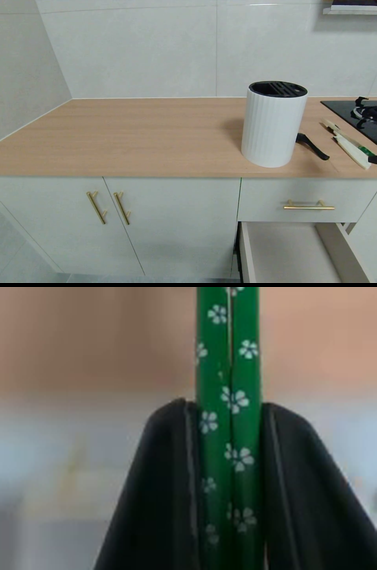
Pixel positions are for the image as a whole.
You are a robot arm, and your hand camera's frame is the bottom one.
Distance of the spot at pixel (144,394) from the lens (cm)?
24.4 cm
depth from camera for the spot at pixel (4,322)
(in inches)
9.9 in
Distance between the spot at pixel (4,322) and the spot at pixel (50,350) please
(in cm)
2.3 cm
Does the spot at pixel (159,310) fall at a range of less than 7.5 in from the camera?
no
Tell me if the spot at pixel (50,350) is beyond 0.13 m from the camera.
yes
